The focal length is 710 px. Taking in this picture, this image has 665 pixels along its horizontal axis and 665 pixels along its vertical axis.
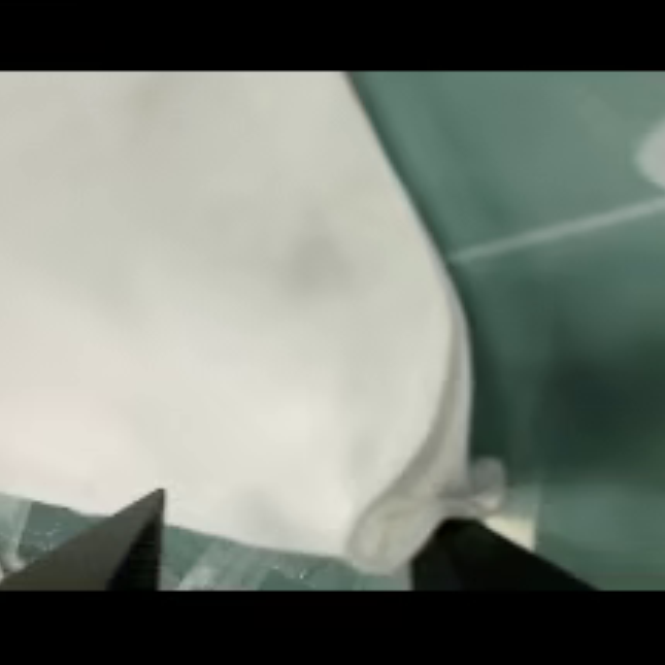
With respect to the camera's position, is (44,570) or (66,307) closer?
(44,570)

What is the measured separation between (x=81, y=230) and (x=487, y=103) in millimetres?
105

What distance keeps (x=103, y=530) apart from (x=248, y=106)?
0.096 meters

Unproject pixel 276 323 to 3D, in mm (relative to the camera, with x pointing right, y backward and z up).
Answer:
(-12, -158, 2)

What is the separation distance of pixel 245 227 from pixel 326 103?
1.37 inches

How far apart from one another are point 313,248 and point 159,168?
3.7 cm

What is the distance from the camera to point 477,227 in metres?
0.128

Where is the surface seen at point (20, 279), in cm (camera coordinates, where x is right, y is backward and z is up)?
(-8.9, -19.7, 1.5)

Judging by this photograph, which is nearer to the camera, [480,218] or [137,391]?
[480,218]

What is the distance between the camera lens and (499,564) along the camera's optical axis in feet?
0.475

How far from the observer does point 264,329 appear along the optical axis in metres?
0.161

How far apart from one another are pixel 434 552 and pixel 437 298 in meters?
0.068

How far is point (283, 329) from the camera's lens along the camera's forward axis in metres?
0.158

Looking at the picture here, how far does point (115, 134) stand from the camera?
0.147 meters

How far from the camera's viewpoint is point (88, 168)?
0.158 metres

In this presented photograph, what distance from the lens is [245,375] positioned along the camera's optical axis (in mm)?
172

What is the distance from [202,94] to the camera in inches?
5.17

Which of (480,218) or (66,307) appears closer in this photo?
(480,218)

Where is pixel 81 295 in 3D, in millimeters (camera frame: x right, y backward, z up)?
(-67, -187, 10)

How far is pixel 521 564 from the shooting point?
144mm
